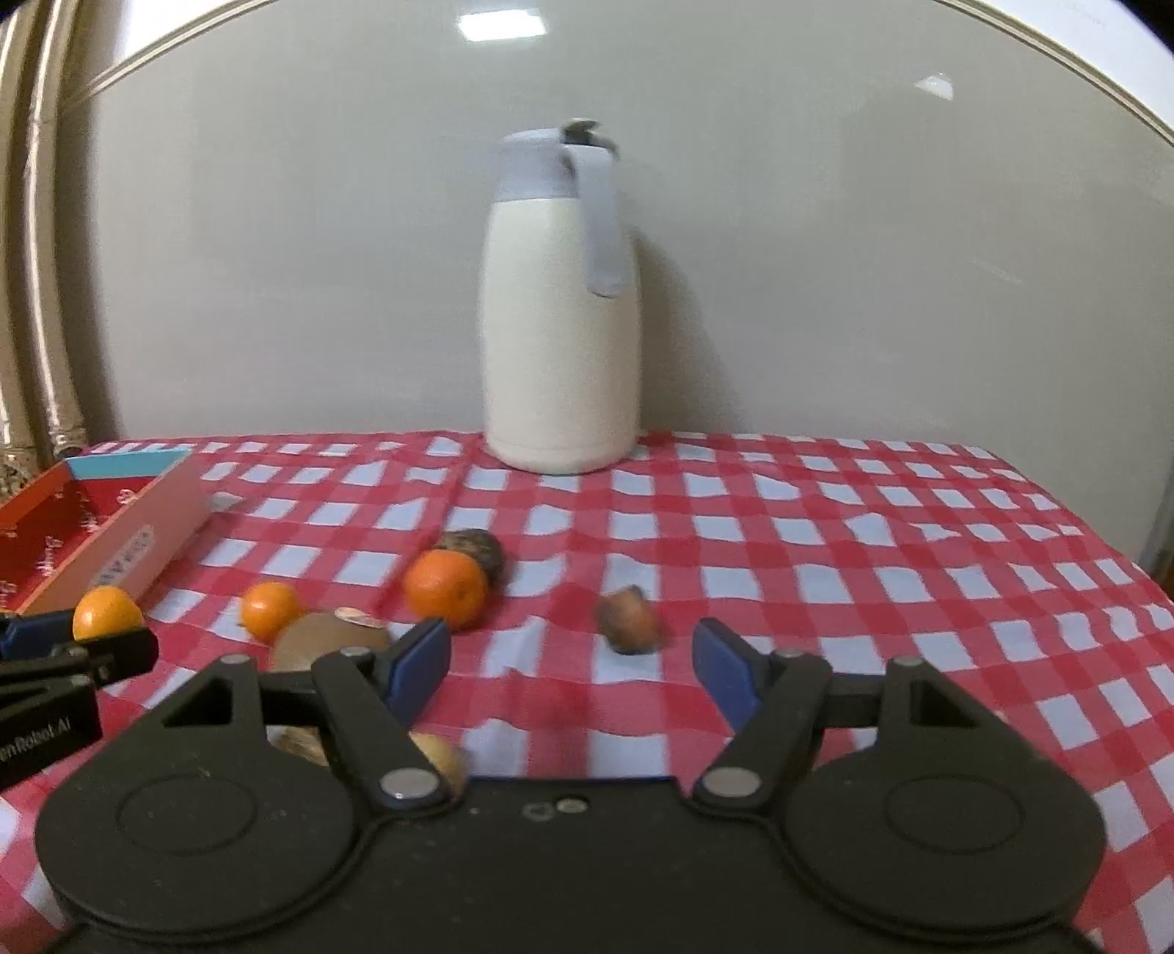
Which sits in front relative to the camera, the small brown fruit at pixel (x=626, y=622) or the tall cream jug at pixel (x=562, y=309)?
small brown fruit
The small brown fruit at pixel (x=626, y=622): how wide in centimetres? Just the number.
2.7
Please tell me the depth of the red checked tablecloth at pixel (x=881, y=558) as seen from the camera. (in centimetres) Just the number.
30.9
